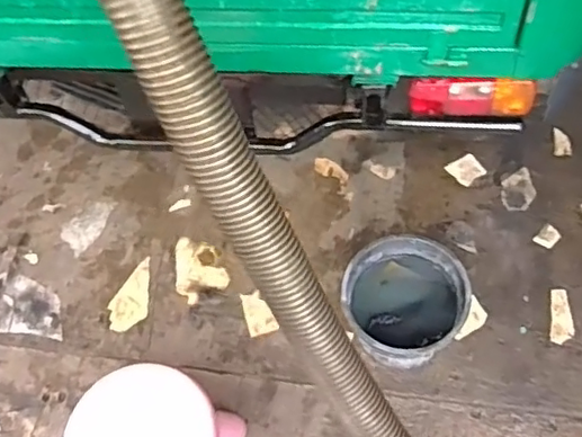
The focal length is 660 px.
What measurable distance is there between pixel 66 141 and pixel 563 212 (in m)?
1.369

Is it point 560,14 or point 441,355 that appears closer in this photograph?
point 560,14

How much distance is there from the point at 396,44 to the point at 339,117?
268 millimetres

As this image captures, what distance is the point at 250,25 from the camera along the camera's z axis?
41.24 inches

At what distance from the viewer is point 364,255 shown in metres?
1.449

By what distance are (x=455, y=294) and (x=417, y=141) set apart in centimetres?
53.8

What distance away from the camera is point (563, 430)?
143.2 centimetres

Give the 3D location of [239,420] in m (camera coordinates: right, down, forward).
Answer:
(-0.118, 0.461, 1.505)

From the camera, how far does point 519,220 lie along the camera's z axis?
167.3 centimetres

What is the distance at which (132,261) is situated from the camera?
1711 mm

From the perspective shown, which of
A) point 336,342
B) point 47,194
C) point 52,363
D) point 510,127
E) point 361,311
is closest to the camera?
point 336,342

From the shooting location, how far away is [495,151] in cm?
176.8

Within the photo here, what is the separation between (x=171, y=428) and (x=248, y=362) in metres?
0.332

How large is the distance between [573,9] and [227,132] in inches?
29.96

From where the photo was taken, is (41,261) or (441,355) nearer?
(441,355)

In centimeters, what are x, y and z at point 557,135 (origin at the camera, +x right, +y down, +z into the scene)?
(73.3, -22.8, 177.1)

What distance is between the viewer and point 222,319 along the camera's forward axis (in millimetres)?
1603

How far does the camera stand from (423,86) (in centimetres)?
110.8

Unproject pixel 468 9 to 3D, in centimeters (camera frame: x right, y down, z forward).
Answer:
(25.9, -30.4, 94.3)

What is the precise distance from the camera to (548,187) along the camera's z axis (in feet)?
5.605

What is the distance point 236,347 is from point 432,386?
468 millimetres

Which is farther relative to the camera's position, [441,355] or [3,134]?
[3,134]

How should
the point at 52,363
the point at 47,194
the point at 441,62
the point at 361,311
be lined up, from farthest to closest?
the point at 47,194, the point at 52,363, the point at 361,311, the point at 441,62
